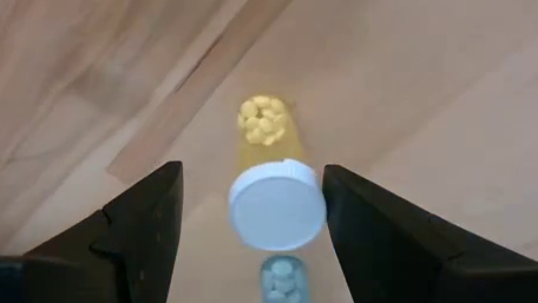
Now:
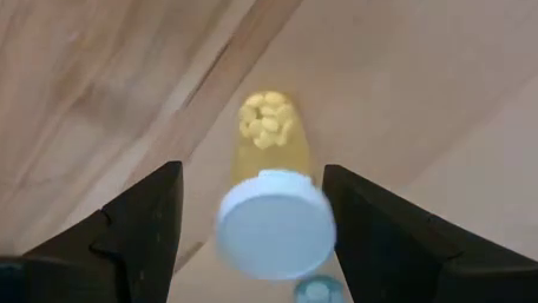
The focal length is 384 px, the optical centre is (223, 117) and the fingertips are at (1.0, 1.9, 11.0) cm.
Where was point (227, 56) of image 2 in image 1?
[217, 48]
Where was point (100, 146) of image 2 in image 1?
[93, 124]
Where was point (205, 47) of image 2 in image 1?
[199, 39]
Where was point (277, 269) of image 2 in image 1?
[272, 242]
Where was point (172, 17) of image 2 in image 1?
[175, 5]
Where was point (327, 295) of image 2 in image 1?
[290, 272]
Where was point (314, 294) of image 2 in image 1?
[279, 270]
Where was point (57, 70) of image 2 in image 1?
[58, 50]
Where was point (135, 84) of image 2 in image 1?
[132, 67]
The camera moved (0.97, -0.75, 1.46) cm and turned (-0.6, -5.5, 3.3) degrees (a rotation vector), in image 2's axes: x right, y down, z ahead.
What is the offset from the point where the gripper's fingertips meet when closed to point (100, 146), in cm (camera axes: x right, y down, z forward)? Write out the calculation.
Same point in image 1: (93, 124)
Lens distortion: small
Without the rotation = (93, 124) rotated by (0.6, 5.5, -3.3) degrees = (133, 126)
Parallax in x = 133 - 100 = 33 px
Pixels from centre = 133 - 223 = -90 px
Depth = (focal length * move right - pixels from centre * move ahead) / parallax = (384 * 0.97 - (-90) * 1.46) / 33 = (372.48 - (-131.4)) / 33 = 503.88 / 33 = 15.3 cm
Right of the camera = (x - centre x) * depth / focal length = (100 - 223) * 15.3 / 384 = -4.9 cm
Down from the camera = (y - centre y) * depth / focal length = (146 - 117) * 15.3 / 384 = 1.2 cm
From the fingertips = (right, down, depth) - fingertips = (-4.9, 1.2, 15.3) - (1.0, 1.9, 11.0) = (-5.9, -0.7, 4.3) cm
Would the fingertips close on that exact spot? no
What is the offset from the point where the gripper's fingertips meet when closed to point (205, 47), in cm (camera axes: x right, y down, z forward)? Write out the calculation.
Same point in image 1: (199, 39)
Lens distortion: small
Without the rotation = (199, 39) rotated by (0.6, 5.5, -3.3) degrees = (231, 35)
Parallax in x = 231 - 205 = 26 px
Pixels from centre = 231 - 223 = 8 px
Depth = (focal length * move right - pixels from centre * move ahead) / parallax = (384 * 0.97 - 8 * 1.46) / 26 = (372.48 - 11.68) / 26 = 360.8 / 26 = 13.9 cm
Right of the camera = (x - centre x) * depth / focal length = (205 - 223) * 13.9 / 384 = -0.7 cm
Down from the camera = (y - centre y) * depth / focal length = (47 - 117) * 13.9 / 384 = -2.5 cm
From the fingertips = (right, down, depth) - fingertips = (-0.7, -2.5, 13.9) - (1.0, 1.9, 11.0) = (-1.7, -4.4, 2.9) cm
Would the fingertips close on that exact spot? no
